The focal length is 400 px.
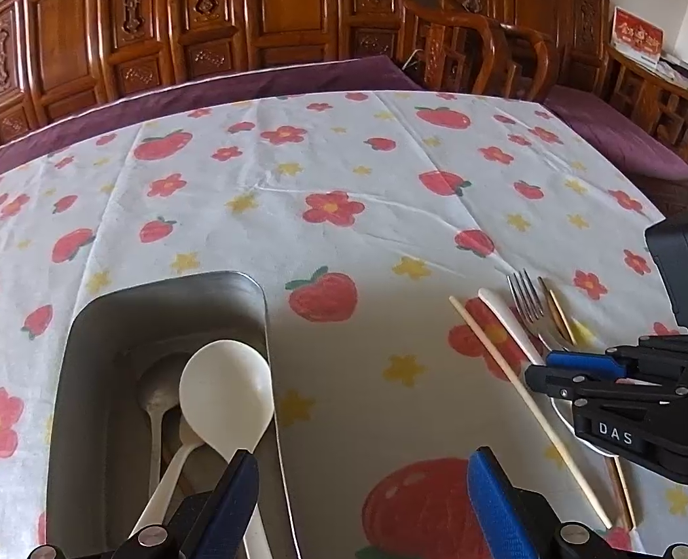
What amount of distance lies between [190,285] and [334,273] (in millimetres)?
113

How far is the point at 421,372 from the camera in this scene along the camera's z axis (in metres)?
0.246

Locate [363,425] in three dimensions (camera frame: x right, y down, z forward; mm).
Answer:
(11, 83, 220)

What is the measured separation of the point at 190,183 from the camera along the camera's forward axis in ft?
1.311

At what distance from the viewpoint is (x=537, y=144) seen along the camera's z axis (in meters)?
0.506

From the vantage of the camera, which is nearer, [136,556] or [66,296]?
[136,556]

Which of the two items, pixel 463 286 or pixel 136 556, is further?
pixel 463 286

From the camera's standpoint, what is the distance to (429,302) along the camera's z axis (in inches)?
11.31

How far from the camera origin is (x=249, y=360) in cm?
21.7

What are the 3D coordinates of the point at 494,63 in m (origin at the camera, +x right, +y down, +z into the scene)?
(0.273, -0.428, 0.655)

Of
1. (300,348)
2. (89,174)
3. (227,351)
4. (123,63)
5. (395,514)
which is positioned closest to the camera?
(395,514)

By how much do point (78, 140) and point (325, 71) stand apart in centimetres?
65.7

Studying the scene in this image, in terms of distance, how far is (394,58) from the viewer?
3.739 ft

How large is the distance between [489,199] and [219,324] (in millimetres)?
288

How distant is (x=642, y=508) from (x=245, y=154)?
49.5 centimetres

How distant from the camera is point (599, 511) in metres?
0.174

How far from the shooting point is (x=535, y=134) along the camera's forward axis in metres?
0.534

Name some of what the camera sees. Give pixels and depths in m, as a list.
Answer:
- large white spoon (228,385): 0.208 m
- metal spoon (155,395): 0.221 m
- floral tablecloth (365,182): 0.396 m
- grey metal tray (91,366): 0.210 m
